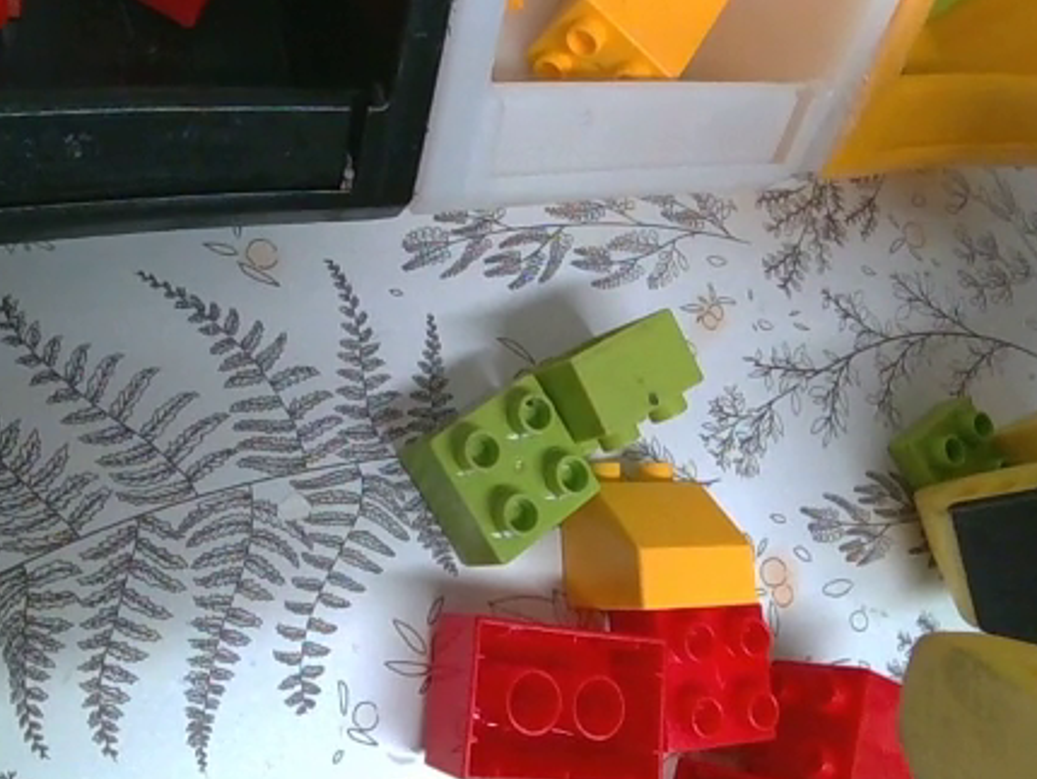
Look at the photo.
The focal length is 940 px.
how wide the orange-yellow brick near (652, 543) is? About 4.2cm.
Work out how far the studded orange-yellow block near (640, 22) is from the orange-yellow brick near (652, 543). approx 12.7cm
